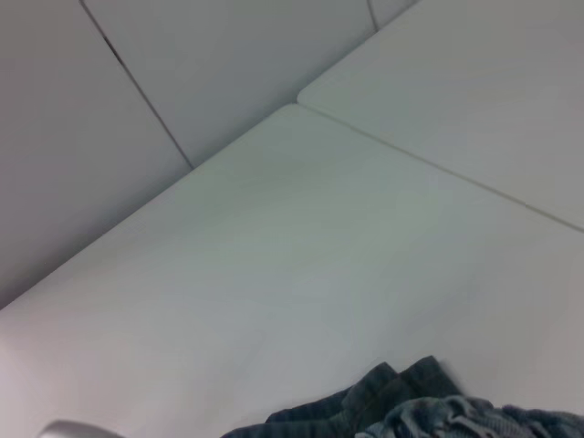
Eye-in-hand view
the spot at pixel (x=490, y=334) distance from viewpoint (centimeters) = 46.3
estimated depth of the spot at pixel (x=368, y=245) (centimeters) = 59.2
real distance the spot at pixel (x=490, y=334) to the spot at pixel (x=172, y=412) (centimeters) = 30.5
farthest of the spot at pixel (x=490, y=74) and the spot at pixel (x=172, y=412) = spot at pixel (x=490, y=74)
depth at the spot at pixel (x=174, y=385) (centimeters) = 56.3
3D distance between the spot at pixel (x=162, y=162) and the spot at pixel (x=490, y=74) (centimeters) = 47.5
